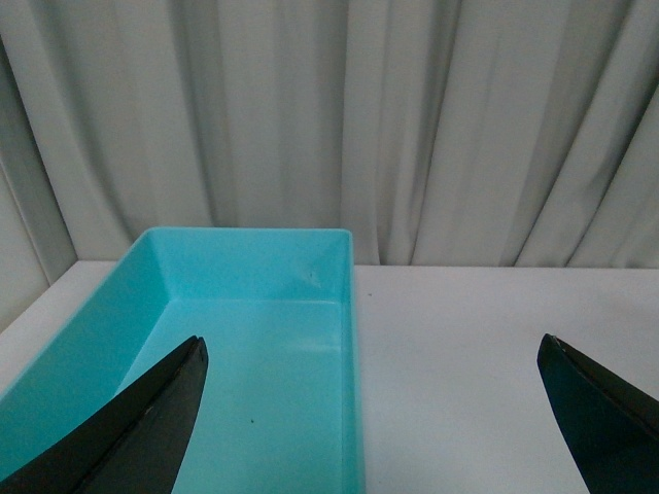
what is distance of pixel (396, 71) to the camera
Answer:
Estimated at 45.2 cm.
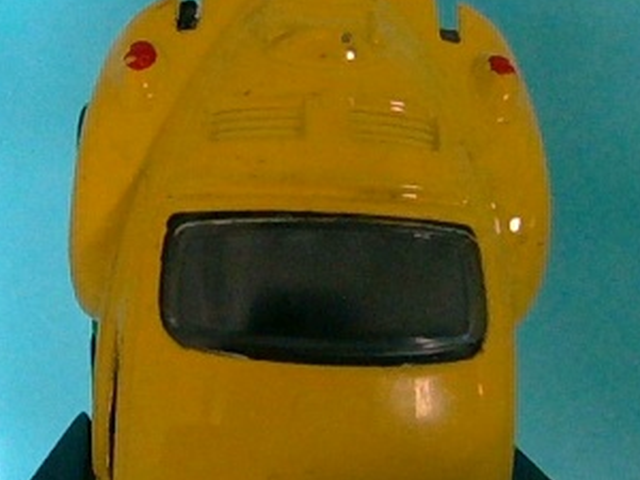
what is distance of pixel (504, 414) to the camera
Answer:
Estimated at 7.3 cm.
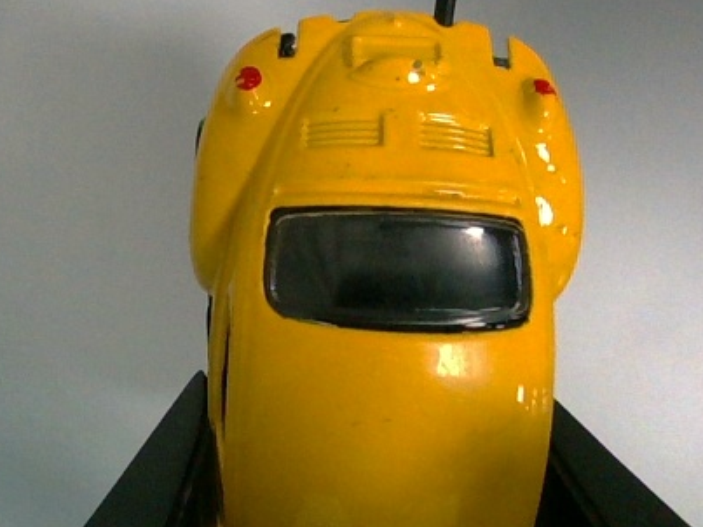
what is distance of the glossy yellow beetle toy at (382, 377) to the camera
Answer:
Estimated at 6.9 cm.
